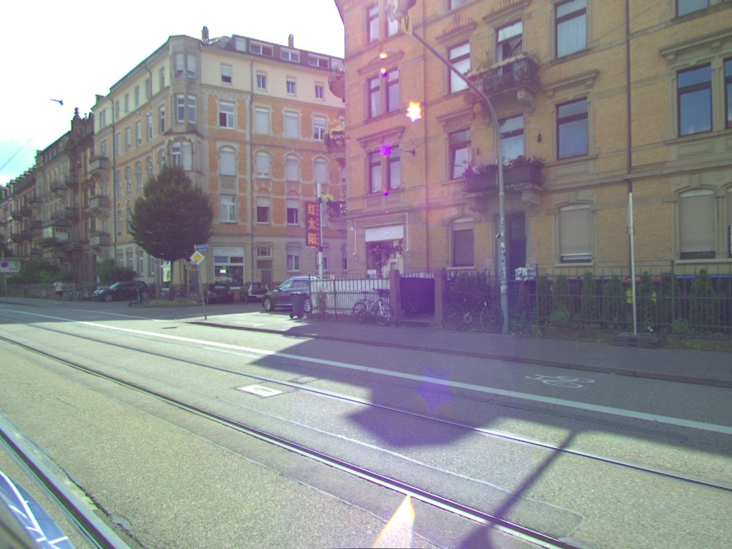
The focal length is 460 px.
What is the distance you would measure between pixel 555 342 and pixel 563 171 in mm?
8642

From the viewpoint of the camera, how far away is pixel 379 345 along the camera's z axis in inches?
419

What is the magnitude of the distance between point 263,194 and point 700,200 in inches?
1270

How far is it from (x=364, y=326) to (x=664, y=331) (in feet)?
25.5

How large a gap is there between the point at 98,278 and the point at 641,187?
4703 cm

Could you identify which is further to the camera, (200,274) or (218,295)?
(200,274)

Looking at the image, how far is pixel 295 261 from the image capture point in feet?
134

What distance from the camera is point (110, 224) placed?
46985 millimetres

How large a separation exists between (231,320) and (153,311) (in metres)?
10.7

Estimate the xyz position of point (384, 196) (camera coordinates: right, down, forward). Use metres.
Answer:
(0.88, -3.61, 21.67)

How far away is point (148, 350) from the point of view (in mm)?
10217

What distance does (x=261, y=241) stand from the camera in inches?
1532

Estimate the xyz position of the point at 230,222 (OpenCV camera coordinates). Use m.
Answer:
(-11.11, -4.19, 38.10)

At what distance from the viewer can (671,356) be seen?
25.5 ft

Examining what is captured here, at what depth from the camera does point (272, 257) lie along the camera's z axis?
3938cm

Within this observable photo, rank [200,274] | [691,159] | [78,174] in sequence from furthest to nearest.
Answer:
[78,174], [200,274], [691,159]

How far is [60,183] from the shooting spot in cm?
5884

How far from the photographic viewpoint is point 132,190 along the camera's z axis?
43.3m

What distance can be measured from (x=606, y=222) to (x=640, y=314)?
652cm

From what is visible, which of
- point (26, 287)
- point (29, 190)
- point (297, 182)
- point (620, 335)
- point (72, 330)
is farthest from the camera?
point (29, 190)

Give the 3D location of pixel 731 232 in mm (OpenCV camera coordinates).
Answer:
(10661, -1203, 12887)

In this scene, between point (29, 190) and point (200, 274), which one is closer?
point (200, 274)

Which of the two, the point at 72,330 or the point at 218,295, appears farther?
the point at 218,295
